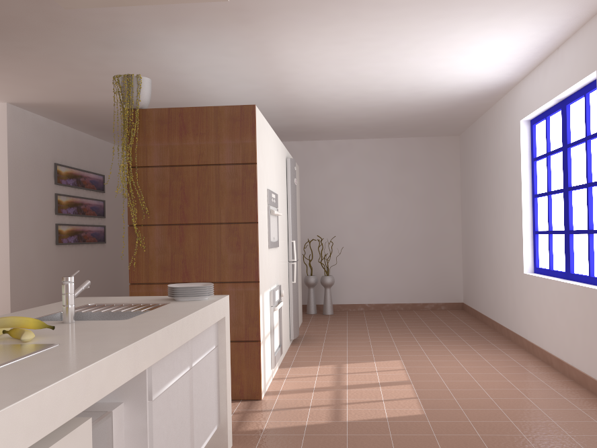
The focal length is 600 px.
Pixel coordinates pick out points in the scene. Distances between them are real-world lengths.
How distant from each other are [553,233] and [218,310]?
332cm

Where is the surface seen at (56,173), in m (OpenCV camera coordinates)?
(-2.80, -0.58, 6.94)

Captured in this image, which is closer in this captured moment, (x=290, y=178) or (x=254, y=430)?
(x=254, y=430)

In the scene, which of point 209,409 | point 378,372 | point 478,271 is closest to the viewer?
point 209,409

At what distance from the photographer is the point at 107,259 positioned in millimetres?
8373

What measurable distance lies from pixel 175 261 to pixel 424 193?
5297mm

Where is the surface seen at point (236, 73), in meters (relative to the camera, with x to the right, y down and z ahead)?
(-0.53, -1.28, 5.10)

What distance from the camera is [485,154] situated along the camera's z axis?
22.9 feet

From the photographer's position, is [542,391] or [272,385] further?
[272,385]

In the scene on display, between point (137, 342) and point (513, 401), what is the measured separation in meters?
2.90

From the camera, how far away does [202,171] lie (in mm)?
4073

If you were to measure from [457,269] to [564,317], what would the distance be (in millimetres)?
4029

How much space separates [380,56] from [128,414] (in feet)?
11.6

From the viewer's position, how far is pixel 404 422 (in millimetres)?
3470

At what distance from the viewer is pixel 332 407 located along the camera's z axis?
150 inches

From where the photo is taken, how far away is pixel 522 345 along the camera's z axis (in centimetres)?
562

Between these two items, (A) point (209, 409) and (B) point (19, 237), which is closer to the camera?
(A) point (209, 409)

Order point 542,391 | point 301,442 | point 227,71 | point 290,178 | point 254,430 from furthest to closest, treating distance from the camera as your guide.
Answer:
point 290,178, point 227,71, point 542,391, point 254,430, point 301,442

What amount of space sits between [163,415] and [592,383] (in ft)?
10.2

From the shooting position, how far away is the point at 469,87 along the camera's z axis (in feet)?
18.8

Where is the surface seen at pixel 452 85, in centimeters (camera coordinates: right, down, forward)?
(145, -131, 564)

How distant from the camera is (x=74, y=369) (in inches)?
55.5

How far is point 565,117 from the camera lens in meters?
4.70
